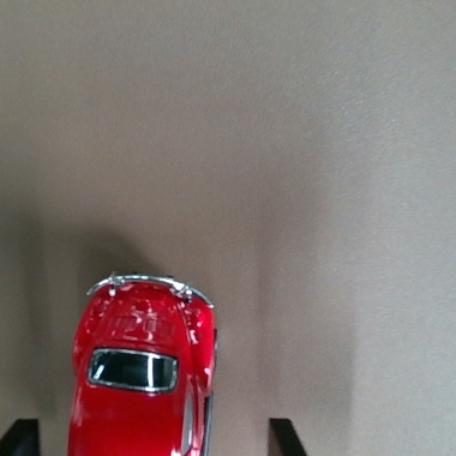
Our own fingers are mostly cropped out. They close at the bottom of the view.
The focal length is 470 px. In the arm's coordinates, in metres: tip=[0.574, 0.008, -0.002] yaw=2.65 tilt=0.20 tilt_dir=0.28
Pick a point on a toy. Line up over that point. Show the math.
Toy: at (145, 340)
Spot straight below the gripper: (153, 434)
Error right in the image ~ 0.005 m
Error up in the image ~ 0.046 m
Image right, in the arm's axes = (cos(yaw), sin(yaw)) = (cos(2.65), sin(2.65)) = (-0.882, 0.472)
Image up, in the arm's axes = (-sin(yaw), cos(yaw)) = (-0.472, -0.882)
Move = error right * image right + error up * image up = 0.005 * (-0.882, 0.472) + 0.046 * (-0.472, -0.882) = (-0.026, -0.038) m
Target = tip + move = (0.574, 0.008) + (-0.026, -0.038) = (0.548, -0.030) m
Length of the move = sqrt((-0.026)**2 + (-0.038)**2) = 0.046 m
Lined up to begin with (within 0.02 m)? 0.046 >= 0.02, so no
